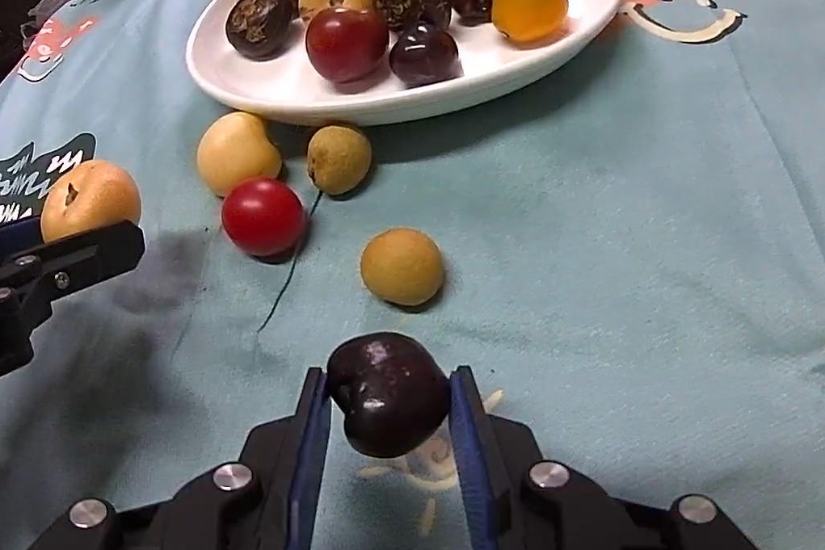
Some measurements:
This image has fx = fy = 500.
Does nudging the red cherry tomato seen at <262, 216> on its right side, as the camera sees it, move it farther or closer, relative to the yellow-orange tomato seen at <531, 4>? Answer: farther
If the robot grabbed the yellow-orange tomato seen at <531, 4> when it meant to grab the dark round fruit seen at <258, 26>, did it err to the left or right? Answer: right
